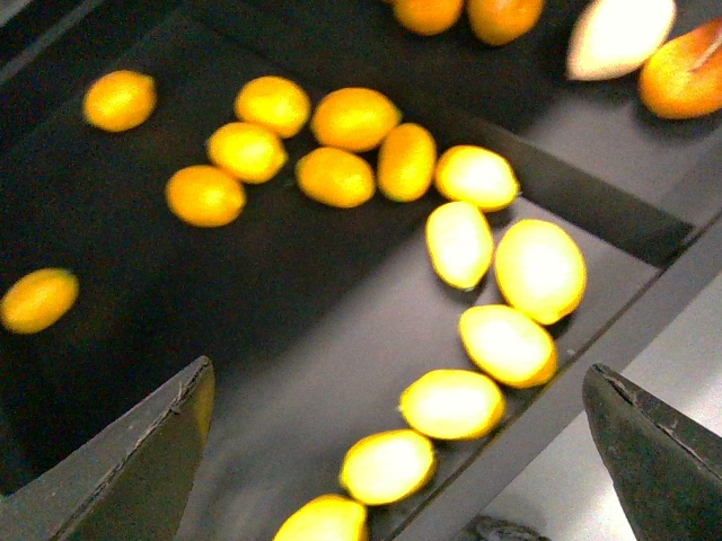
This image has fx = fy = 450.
Q1. gripper aperture needed for the lemon near column 539, row 267, in metres? Answer in JSON.
A1. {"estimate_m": 0.083}

Q2. depth from camera for the lemon near column 539, row 267
(in metres) Answer in JSON.
A2. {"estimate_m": 0.344}

